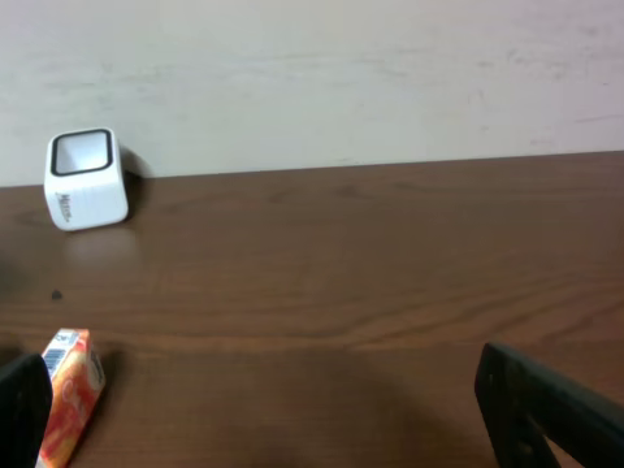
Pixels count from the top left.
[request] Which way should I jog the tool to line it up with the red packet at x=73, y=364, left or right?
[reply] left
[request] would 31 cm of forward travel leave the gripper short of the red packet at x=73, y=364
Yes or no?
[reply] no
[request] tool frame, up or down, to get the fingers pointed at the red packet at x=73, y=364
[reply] down
